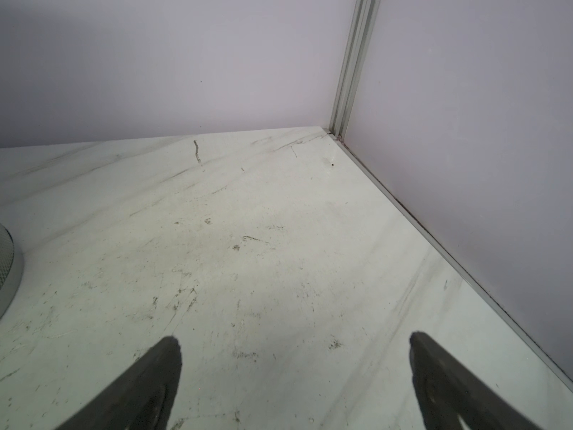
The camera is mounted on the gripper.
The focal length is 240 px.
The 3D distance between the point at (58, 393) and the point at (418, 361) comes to 0.250 m.
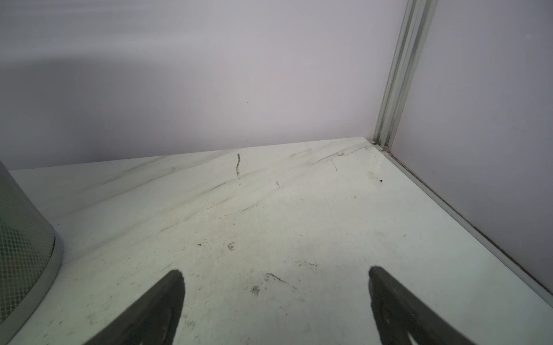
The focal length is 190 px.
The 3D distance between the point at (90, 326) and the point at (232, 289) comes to 0.123 m.
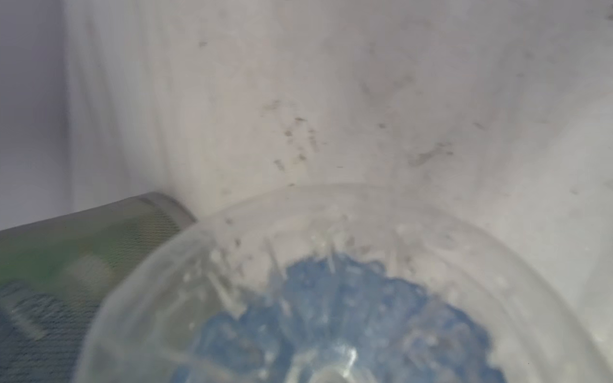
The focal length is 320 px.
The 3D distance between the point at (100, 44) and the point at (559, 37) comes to 0.376 m.
